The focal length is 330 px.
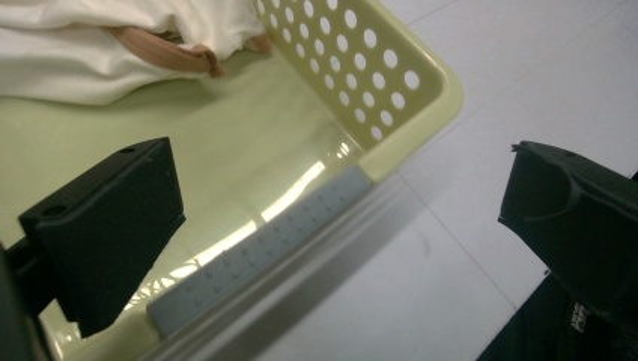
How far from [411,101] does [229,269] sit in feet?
0.38

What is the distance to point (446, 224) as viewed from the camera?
0.20 m

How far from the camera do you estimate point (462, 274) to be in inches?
7.42

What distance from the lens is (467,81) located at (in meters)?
0.25

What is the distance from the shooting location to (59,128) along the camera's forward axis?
0.617 feet

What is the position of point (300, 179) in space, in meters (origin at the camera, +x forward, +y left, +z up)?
(0.198, 0.010, 0.000)

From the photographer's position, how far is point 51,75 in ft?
0.60

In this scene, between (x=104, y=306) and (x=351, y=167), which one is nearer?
(x=104, y=306)

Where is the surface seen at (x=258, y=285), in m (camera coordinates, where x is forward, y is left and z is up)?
(0.171, 0.031, -0.055)

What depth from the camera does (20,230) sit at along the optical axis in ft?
0.54

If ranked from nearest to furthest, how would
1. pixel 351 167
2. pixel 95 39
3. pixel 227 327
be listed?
1. pixel 351 167
2. pixel 227 327
3. pixel 95 39

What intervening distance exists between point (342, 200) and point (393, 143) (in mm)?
31

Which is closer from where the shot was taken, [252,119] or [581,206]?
[581,206]

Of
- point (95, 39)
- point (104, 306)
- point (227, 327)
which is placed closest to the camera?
point (104, 306)

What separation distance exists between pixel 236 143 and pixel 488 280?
17.1cm

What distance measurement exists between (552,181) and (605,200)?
1.2cm

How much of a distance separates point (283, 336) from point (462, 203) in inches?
5.26

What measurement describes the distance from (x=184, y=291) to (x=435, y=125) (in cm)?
10.5

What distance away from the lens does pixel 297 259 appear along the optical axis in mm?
178

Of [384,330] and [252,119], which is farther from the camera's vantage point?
[252,119]

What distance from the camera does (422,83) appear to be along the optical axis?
0.15 meters

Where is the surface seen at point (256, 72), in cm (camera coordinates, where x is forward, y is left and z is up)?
(22.2, 4.2, 7.3)

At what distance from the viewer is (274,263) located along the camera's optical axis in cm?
17.6
